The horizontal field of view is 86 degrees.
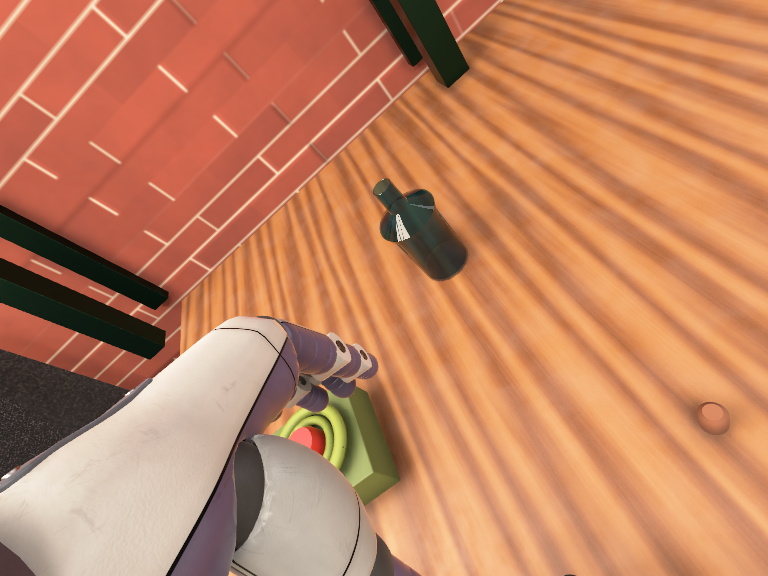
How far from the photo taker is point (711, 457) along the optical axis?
35.8cm

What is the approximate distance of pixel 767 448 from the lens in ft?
1.12

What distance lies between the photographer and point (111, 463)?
0.225 feet

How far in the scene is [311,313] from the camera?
785 mm

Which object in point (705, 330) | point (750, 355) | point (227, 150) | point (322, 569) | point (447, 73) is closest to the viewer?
point (322, 569)

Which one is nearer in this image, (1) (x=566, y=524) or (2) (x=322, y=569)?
(2) (x=322, y=569)

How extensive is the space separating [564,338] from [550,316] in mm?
34

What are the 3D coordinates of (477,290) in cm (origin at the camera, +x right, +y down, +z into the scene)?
(13.4, 0.4, 58.9)

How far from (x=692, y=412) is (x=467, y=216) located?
0.40 m

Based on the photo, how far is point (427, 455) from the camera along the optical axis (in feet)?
1.67

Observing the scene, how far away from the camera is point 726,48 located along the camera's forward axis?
21.59 inches

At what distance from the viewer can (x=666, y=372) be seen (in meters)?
0.41

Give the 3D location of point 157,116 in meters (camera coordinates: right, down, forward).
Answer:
(-0.521, -0.395, 0.946)

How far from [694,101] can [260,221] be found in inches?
39.75

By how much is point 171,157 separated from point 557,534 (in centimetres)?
107.8

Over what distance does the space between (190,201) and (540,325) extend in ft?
3.14

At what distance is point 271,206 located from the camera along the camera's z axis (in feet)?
3.86

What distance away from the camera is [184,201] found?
1086mm

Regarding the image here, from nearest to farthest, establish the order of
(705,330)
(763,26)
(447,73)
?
(705,330)
(763,26)
(447,73)

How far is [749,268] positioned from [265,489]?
0.51 m

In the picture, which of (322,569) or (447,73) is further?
(447,73)

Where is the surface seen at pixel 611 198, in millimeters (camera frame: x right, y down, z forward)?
(298, -117, 537)

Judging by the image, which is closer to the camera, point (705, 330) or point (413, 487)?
point (705, 330)
